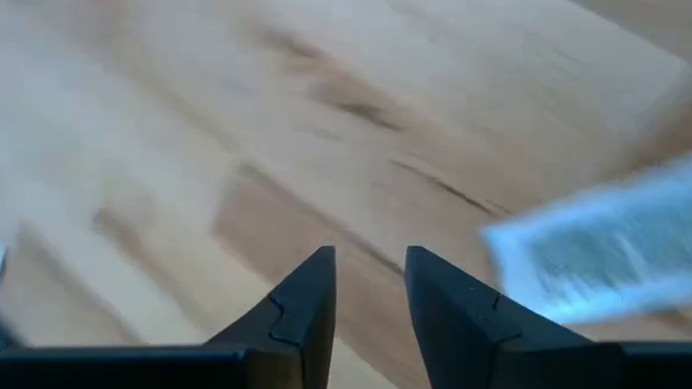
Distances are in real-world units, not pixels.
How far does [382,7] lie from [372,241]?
7.3 centimetres

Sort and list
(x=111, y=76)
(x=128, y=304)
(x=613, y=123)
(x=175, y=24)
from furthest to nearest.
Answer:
(x=128, y=304), (x=111, y=76), (x=175, y=24), (x=613, y=123)

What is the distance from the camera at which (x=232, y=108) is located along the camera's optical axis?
0.466 ft

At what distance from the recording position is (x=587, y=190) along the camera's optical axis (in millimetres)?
103

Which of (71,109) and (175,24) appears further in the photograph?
(71,109)

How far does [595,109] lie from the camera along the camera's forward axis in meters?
0.098

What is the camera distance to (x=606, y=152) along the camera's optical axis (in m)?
0.099

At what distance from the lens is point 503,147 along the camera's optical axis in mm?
109

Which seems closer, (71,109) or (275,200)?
(275,200)

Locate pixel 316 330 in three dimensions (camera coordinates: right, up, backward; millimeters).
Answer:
(-5, -25, -70)

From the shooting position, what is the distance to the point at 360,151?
0.413 feet

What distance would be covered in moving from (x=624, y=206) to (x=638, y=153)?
14 mm

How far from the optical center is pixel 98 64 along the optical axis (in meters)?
0.165

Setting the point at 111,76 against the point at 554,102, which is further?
the point at 111,76

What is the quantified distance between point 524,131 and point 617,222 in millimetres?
33

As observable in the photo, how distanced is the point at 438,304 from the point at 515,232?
0.046 metres

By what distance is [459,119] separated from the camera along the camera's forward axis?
11.1 centimetres

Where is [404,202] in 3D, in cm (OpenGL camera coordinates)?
(1.8, -0.3, -12.5)

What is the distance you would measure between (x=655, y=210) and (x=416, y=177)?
61mm

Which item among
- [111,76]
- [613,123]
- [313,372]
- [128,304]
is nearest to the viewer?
[313,372]

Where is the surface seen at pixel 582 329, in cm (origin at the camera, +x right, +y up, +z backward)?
(6.8, -3.9, -11.1)

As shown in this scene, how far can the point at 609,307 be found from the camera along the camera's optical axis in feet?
0.350

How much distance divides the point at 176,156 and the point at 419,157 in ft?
0.332
